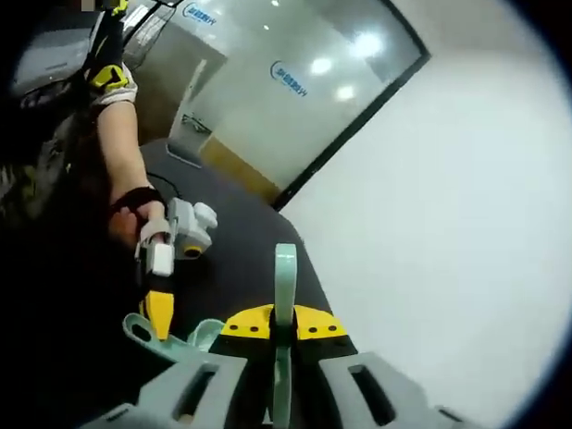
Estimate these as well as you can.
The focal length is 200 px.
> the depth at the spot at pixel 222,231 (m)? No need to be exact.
approximately 0.45 metres
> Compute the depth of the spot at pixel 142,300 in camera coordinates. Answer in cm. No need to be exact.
approximately 16 centimetres
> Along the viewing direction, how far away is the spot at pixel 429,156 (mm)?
approximately 534 millimetres
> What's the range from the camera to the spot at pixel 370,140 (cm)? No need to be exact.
approximately 85 centimetres
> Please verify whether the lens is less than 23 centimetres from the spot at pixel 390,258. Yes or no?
no
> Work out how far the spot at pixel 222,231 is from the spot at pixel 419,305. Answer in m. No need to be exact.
approximately 0.51 metres
